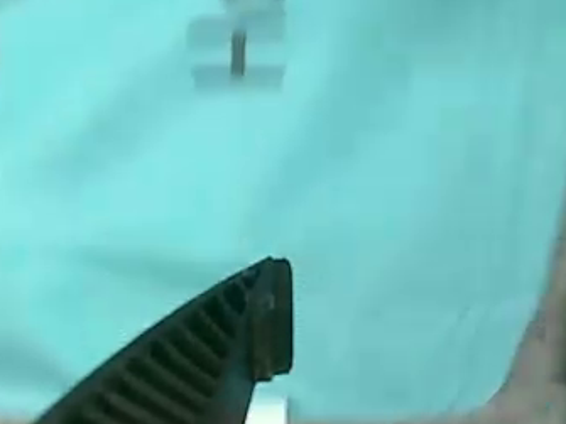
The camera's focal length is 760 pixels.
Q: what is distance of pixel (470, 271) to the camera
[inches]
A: 7.3 inches
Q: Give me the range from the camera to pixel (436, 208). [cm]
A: 17.9 centimetres
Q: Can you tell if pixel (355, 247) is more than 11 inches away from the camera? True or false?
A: false
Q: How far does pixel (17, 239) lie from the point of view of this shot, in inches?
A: 7.6 inches
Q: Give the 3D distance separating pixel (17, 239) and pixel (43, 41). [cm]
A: 5.2 centimetres
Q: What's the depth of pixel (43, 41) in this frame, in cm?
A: 16.8 centimetres
